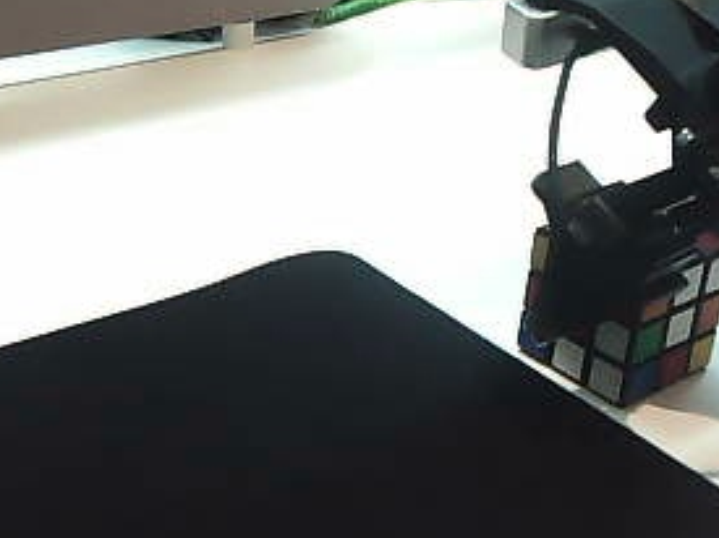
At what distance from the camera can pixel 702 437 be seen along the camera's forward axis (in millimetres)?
459

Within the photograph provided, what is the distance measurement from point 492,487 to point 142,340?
16.4cm

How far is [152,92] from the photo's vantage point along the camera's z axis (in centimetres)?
77.8

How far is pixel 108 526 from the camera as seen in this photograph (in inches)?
15.23

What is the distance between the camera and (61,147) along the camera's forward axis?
27.05 inches

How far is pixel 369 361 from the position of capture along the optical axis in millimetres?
488

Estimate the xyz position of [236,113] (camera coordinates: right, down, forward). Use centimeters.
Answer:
(-7.8, -9.9, 75.1)

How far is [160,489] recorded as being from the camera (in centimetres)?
40.6

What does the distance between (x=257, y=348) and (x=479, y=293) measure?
119 mm

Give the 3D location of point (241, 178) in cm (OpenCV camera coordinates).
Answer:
(-6.5, -5.0, 65.7)

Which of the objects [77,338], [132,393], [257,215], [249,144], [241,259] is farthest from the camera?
[249,144]

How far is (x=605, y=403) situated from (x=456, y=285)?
107 millimetres

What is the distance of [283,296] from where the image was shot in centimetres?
53.6

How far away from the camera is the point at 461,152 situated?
71.0cm

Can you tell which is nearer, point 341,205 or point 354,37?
point 341,205

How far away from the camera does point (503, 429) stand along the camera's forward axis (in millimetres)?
451

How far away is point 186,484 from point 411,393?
0.342 ft

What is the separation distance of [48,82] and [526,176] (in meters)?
0.327

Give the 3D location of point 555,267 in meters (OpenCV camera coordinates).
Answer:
(0.075, 0.000, 0.461)

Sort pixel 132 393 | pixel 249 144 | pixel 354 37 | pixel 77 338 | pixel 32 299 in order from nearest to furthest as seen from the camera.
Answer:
pixel 132 393
pixel 77 338
pixel 32 299
pixel 249 144
pixel 354 37

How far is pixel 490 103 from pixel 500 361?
331mm

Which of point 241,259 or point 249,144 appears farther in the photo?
point 249,144

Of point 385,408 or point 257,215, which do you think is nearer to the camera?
point 385,408
